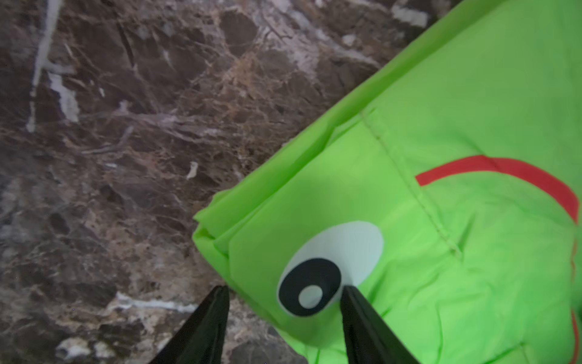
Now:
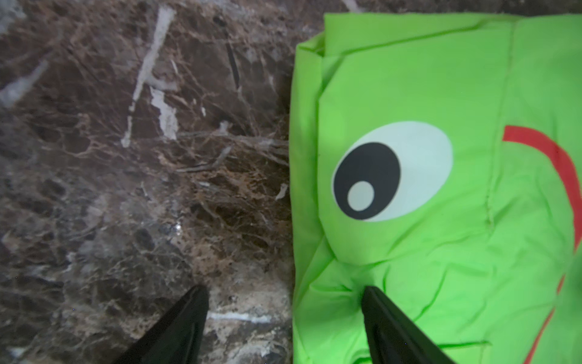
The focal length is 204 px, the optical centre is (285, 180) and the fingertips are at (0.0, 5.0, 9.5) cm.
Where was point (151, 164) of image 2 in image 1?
[57, 147]
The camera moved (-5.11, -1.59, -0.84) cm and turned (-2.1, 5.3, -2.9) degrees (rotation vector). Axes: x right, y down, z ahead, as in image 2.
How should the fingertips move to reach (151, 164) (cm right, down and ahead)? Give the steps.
Same point in image 1: (57, 147)
Lens distortion: small
Without the rotation = (57, 147) rotated by (2.1, -5.3, 2.9) degrees = (10, 121)
Parallax in x = 10 - 151 = -141 px
Pixels from centre = 10 - 285 = -275 px
Depth = (focal length * move right - pixels from centre * move ahead) / parallax = (204 * (-5.11) - (-275) * (-0.84)) / (-141) = (-1042.44 - 231) / (-141) = -1273.44 / (-141) = 9.0 cm
Right of the camera = (x - centre x) * depth / focal length = (151 - 285) * 9.0 / 204 = -5.9 cm
Down from the camera = (y - centre y) * depth / focal length = (164 - 180) * 9.0 / 204 = -0.7 cm
Offset = (right, down, depth) - fingertips = (-5.9, -0.7, 9.0) - (0.0, 5.0, 9.5) = (-5.9, -5.7, -0.5) cm
Would the fingertips close on that exact spot? no
